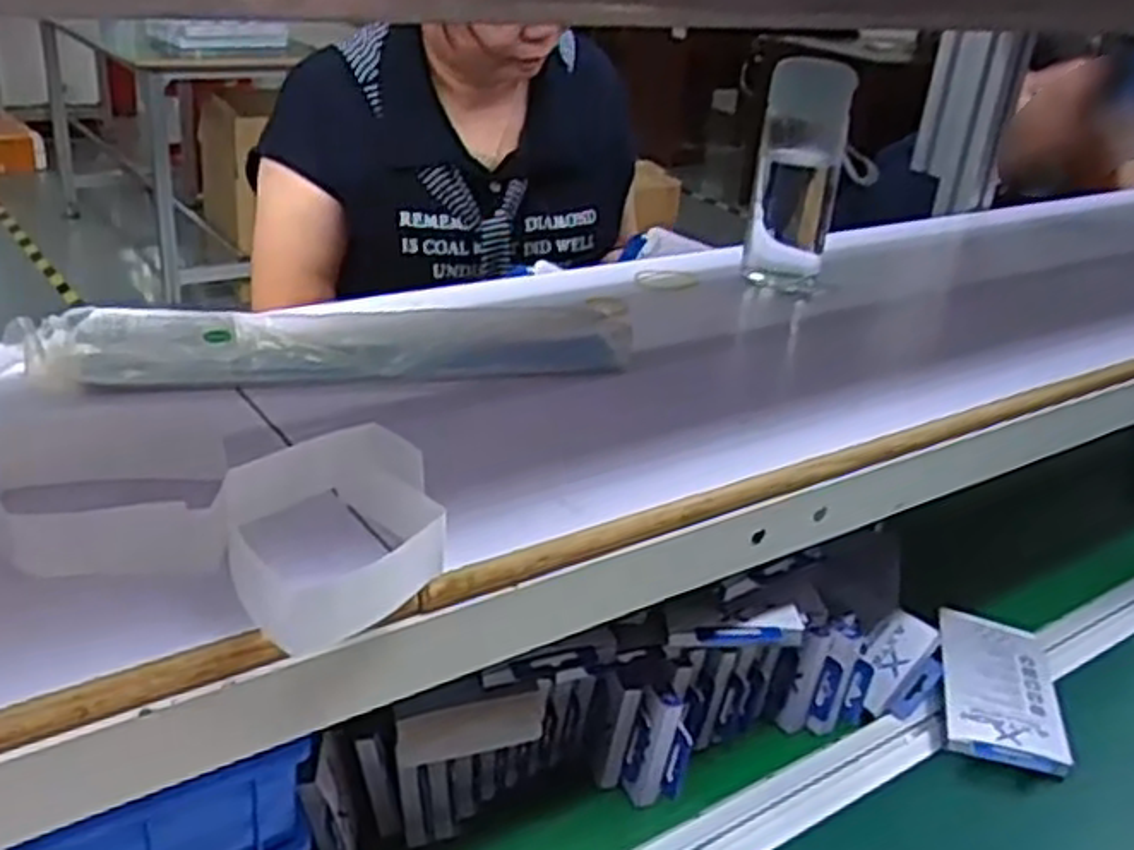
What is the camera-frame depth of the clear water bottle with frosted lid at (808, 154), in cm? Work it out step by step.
Opposite edges: (820, 57), (776, 288)
True size across the line of sight ≈ 17.0 cm
Size in pixels = √((820 − 776)² + (288 − 57)²) = 235 px
Focal length ≈ 1060 px
Distance from the camera = focal length × true size ÷ size in pixels = 1060 × 17.0 ÷ 235 = 76.7 cm
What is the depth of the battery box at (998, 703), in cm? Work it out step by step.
Opposite edges: (942, 609), (1064, 775)
True size across the line of sight ≈ 14.5 cm
Size in pixels = √((1064 − 942)² + (775 − 609)²) = 206 px
Distance from the camera = focal length × true size ÷ size in pixels = 1060 × 14.5 ÷ 206 = 74.6 cm
